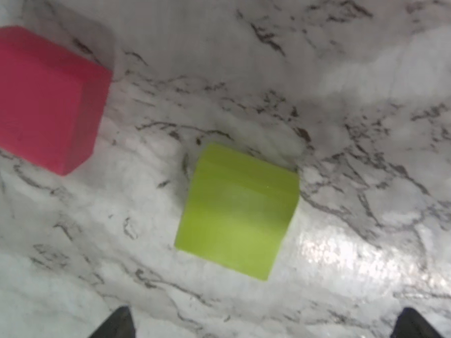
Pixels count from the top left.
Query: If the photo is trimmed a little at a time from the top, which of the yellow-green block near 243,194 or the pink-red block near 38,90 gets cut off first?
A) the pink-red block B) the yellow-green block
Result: A
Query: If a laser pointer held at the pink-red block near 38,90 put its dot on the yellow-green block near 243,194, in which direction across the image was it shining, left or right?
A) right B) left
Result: A
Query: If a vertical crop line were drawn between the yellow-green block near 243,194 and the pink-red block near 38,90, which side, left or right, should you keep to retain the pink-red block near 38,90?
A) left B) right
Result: A
